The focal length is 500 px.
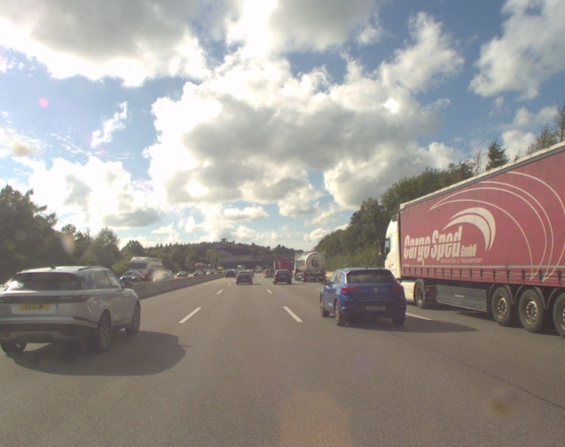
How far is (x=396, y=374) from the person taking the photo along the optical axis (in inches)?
282

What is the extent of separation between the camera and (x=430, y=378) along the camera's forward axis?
22.6 ft

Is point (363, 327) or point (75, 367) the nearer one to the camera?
point (75, 367)

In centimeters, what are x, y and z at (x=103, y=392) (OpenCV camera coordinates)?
(-230, 212, 602)

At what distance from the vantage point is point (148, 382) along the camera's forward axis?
6.57 m

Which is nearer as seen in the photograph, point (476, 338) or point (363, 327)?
point (476, 338)

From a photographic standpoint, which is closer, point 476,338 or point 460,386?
point 460,386

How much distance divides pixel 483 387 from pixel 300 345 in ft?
13.7

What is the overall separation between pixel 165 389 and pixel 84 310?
2.68 m

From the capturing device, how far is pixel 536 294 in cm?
1152

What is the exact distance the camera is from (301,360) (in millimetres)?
8244

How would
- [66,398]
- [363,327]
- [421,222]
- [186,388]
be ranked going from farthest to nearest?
1. [421,222]
2. [363,327]
3. [186,388]
4. [66,398]

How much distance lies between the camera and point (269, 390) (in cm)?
615

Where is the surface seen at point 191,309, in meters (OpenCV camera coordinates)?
(-3.71, 3.41, 19.48)

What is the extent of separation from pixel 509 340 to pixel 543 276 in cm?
175

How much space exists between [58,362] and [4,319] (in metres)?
1.11

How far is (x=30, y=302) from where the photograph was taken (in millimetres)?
6664

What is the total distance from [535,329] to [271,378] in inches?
304

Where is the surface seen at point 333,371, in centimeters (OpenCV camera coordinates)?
(73, 221, 745)

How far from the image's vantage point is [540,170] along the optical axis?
37.5ft

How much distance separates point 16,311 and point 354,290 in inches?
293

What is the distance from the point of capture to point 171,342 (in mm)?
10261

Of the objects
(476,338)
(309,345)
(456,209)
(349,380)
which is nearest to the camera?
(349,380)
